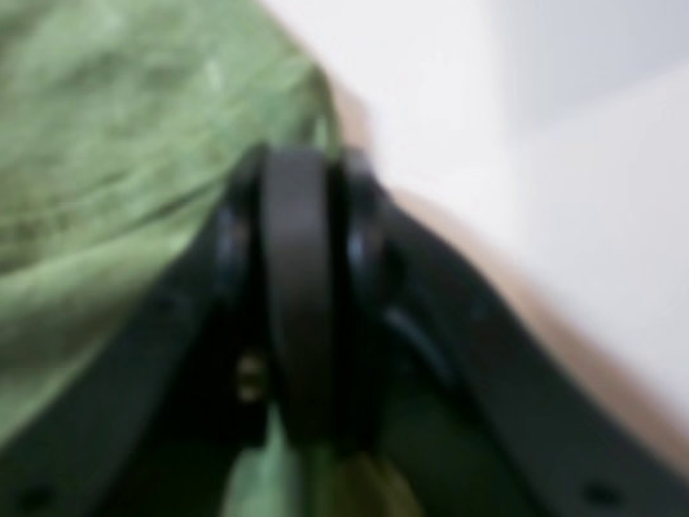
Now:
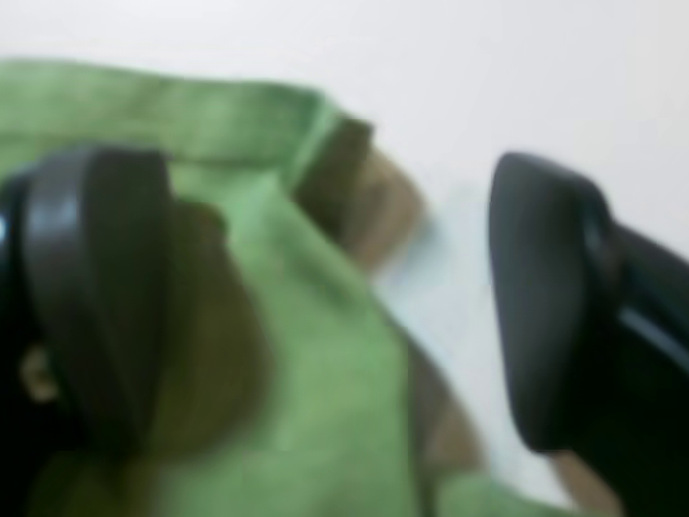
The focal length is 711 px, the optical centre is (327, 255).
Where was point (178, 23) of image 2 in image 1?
out of view
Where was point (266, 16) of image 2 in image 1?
out of view
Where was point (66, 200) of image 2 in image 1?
moved
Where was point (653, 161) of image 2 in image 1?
out of view
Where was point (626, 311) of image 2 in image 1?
on the gripper
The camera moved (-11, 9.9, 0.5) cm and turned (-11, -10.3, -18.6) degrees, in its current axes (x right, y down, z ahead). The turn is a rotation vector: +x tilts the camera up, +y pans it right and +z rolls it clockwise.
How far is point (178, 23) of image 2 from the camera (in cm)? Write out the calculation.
In image 1: out of view, so can't triangulate
Depth ≈ 12.8 cm
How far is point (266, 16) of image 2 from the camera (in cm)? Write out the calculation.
In image 1: out of view, so can't triangulate
Depth ≈ 12.7 cm
